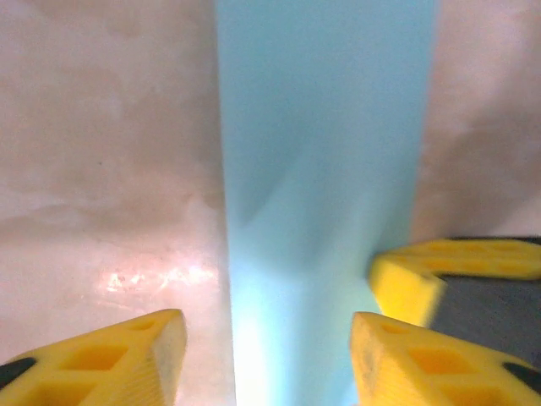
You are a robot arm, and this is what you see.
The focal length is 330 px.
Determine, in the wrist camera frame, whether the TCP must shift up or down to point straight at the thin turquoise-blue square sheet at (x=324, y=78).
Options: down | up
Answer: up
Going 3 cm along the direction the fingers point: short of the thin turquoise-blue square sheet still?
Options: No | Yes
Answer: Yes
Gripper needs to go left or right to reach the thin turquoise-blue square sheet?
Options: left | right
Answer: right
